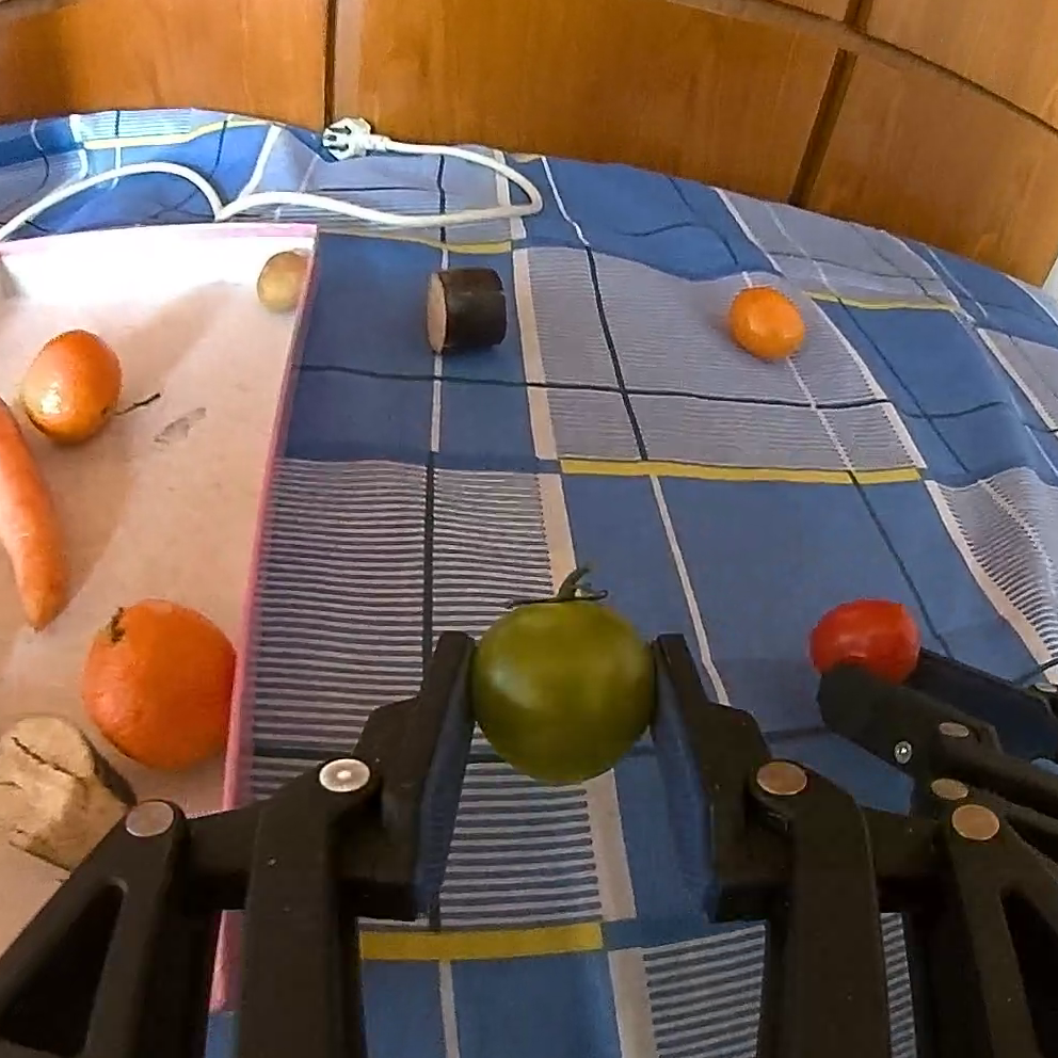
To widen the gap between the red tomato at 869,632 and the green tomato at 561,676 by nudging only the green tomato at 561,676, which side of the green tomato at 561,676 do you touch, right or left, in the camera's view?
Right.
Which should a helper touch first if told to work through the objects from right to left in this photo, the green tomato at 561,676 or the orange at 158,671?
The green tomato.
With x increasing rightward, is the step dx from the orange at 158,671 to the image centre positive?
Yes.
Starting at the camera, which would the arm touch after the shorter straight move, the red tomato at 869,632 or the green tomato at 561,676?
The green tomato.
